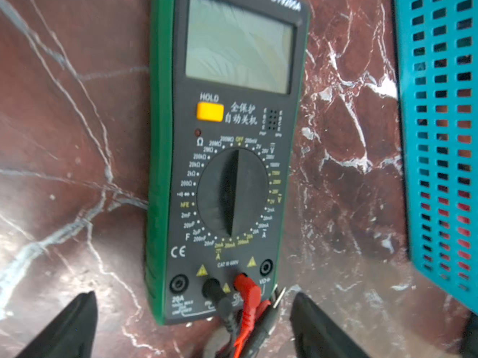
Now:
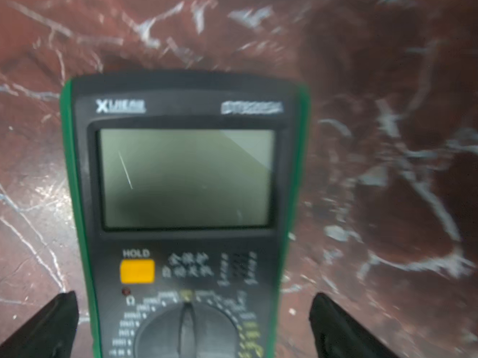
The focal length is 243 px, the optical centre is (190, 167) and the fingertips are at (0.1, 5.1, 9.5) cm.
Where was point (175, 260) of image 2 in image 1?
[235, 108]
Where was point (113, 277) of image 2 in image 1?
[190, 118]
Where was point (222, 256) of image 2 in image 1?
[264, 110]
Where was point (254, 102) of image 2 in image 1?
out of view
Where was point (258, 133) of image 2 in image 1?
[285, 27]
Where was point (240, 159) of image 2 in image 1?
[275, 42]
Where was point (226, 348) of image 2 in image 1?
[260, 193]
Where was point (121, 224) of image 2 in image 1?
[196, 75]
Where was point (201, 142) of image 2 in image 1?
[254, 22]
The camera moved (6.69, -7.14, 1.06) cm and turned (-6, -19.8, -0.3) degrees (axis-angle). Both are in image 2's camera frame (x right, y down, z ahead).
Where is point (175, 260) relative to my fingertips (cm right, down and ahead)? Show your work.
Match in image 1: (235, 108)
Lens distortion: small
With the camera's turn undone = (235, 108) rotated by (6, 19.8, 0.3) degrees = (336, 70)
Shift in y = 70 - 260 = -190 px
Pixels from centre = 70 - 167 = -97 px
Depth = (focal length · move down - pixels from centre · move ahead) / shift = (243 · (-7.14) - (-97) · 1.06) / (-190) = (-1735.02 - (-102.82)) / (-190) = -1632.2 / (-190) = 8.6 cm
Right of the camera ≈ -0.5 cm
Down from the camera ≈ 3.1 cm
Offset = (right, down, depth) - fingertips = (-0.5, 3.1, 8.6) - (0.1, 5.1, 9.5) = (-0.6, -2.0, -0.9) cm
Between the fingers? no
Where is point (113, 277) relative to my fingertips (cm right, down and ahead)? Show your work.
Match in image 1: (190, 118)
Lens distortion: small
With the camera's turn undone = (190, 118) rotated by (6, 19.8, 0.3) degrees = (279, 87)
Shift in y = 87 - 277 = -190 px
Pixels from centre = 87 - 167 = -80 px
Depth = (focal length · move down - pixels from centre · move ahead) / shift = (243 · (-7.14) - (-80) · 1.06) / (-190) = (-1735.02 - (-84.8)) / (-190) = -1650.22 / (-190) = 8.7 cm
Right of the camera ≈ -2.7 cm
Down from the camera ≈ 3.7 cm
Offset = (right, down, depth) - fingertips = (-2.7, 3.7, 8.7) - (0.1, 5.1, 9.5) = (-2.8, -1.4, -0.8) cm
Between the fingers? maybe
